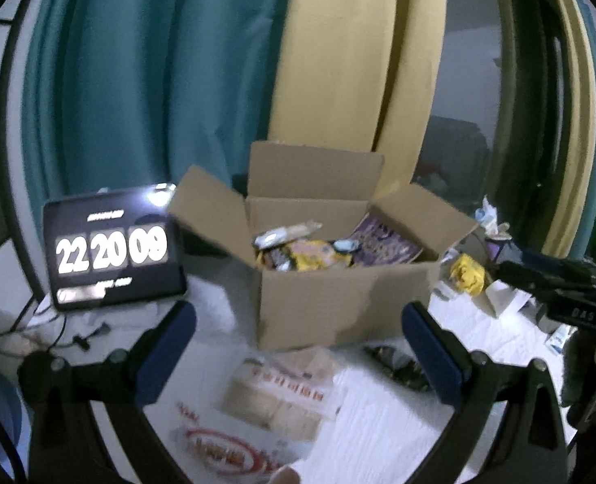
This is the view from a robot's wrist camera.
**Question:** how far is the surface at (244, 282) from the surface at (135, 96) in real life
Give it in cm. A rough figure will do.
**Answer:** Around 38 cm.

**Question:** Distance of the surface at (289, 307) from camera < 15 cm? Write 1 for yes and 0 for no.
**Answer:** 0

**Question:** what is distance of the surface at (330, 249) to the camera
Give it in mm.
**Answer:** Maybe 389 mm.

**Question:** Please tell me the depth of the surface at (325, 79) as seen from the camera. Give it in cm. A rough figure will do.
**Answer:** The camera is 35 cm from the surface at (325, 79).

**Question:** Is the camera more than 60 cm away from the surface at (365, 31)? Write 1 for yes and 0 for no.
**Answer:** 0

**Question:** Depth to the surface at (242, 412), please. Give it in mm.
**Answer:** I'd estimate 208 mm.

